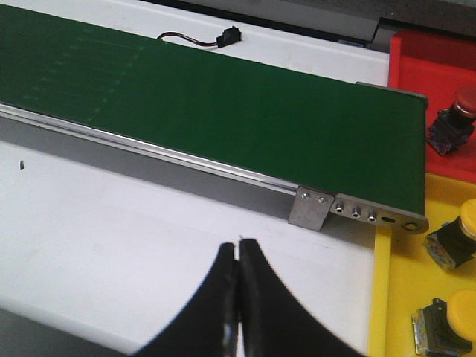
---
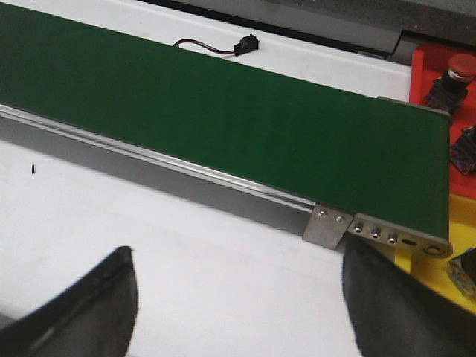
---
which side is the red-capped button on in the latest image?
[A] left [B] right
[B]
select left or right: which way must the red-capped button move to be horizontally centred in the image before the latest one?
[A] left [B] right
[A]
